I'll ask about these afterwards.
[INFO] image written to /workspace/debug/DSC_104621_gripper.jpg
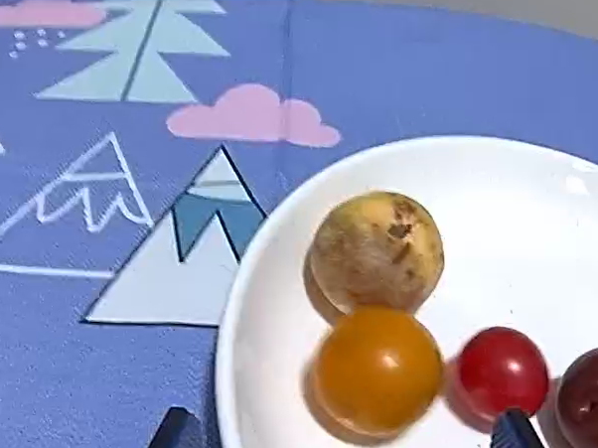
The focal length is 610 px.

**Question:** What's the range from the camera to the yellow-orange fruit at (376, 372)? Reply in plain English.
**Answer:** In camera coordinates, the yellow-orange fruit at (376, 372) has a depth of 6.7 in.

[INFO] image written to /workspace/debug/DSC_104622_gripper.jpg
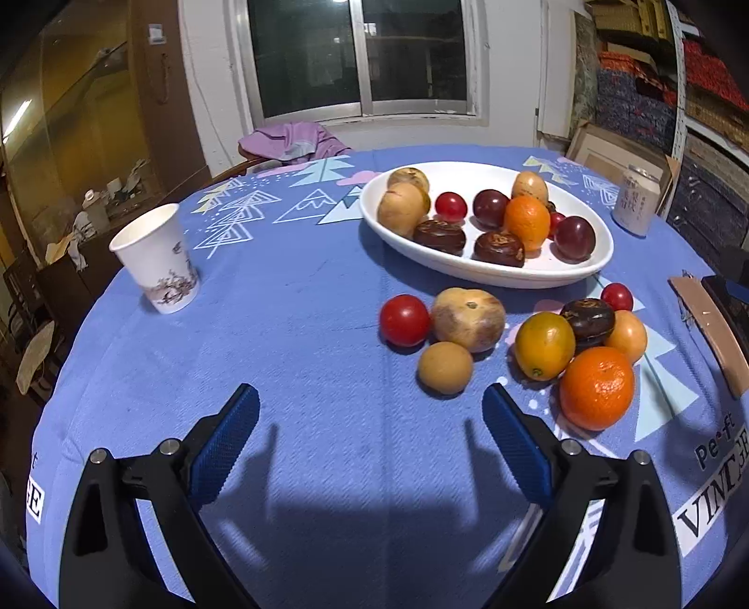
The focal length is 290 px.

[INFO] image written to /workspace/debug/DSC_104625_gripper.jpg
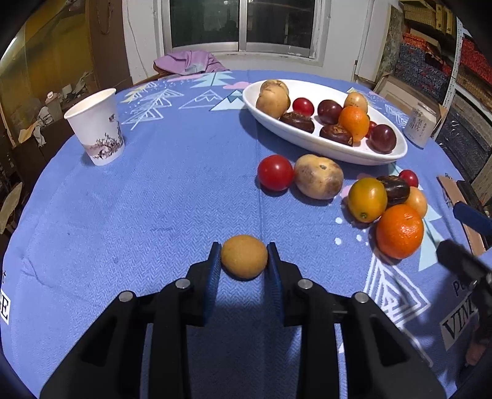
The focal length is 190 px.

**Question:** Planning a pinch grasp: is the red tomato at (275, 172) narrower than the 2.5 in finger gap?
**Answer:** yes

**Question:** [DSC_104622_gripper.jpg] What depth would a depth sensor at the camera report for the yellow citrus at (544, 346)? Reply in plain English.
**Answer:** The distance from the camera to the yellow citrus at (544, 346) is 5.1 in.

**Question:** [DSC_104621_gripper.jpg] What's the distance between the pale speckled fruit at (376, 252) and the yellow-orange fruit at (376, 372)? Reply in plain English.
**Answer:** Measured point to point, the pale speckled fruit at (376, 252) and the yellow-orange fruit at (376, 372) are 1.6 in apart.

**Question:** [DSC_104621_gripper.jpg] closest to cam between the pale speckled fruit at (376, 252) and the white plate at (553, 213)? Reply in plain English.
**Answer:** Between the pale speckled fruit at (376, 252) and the white plate at (553, 213), the one more in the foreground is the pale speckled fruit.

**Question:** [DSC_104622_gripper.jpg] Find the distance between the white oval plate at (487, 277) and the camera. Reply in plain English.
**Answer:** From the lens, the white oval plate at (487, 277) is about 6.8 in away.

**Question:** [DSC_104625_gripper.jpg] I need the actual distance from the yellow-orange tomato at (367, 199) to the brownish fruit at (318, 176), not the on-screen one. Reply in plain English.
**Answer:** The Euclidean distance from the yellow-orange tomato at (367, 199) to the brownish fruit at (318, 176) measures 1.7 in.

